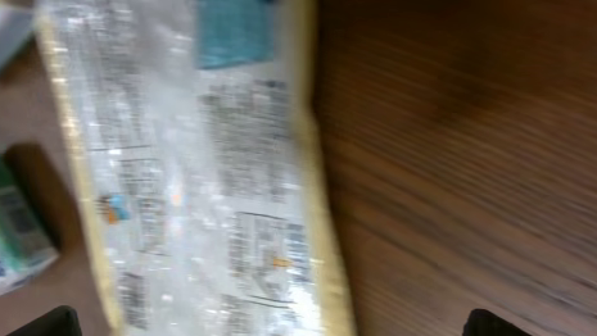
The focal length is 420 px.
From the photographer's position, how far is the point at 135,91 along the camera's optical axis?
0.518ft

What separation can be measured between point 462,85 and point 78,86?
0.493 ft

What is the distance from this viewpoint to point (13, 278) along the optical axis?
213 mm

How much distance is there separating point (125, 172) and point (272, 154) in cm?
7.7

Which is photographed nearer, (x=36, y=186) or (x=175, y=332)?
(x=175, y=332)

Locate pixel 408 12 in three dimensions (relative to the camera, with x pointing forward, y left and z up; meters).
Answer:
(0.148, -0.038, 0.054)

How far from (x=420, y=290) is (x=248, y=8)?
0.119 meters

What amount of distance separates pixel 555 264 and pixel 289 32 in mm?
117

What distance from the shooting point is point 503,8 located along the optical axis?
13.8 centimetres

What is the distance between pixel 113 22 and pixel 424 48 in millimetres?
113

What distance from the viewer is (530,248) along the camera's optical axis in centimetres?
14.6

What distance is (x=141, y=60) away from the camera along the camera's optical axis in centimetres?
15.2

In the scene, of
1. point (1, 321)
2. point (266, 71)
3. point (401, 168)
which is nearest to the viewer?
point (266, 71)

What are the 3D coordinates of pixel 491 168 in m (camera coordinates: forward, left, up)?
(0.147, -0.066, 0.000)

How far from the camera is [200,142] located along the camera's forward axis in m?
0.149

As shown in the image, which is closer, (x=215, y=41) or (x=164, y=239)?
(x=215, y=41)

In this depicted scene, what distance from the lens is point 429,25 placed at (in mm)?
146

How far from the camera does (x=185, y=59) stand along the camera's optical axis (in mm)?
143

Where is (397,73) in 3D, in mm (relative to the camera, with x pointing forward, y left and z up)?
(153, -35, 34)

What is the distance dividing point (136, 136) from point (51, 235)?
0.384ft

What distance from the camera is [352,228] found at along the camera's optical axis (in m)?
0.168

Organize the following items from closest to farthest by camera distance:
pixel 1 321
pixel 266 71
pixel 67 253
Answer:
pixel 266 71 < pixel 67 253 < pixel 1 321

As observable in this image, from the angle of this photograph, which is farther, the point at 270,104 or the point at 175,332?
the point at 175,332
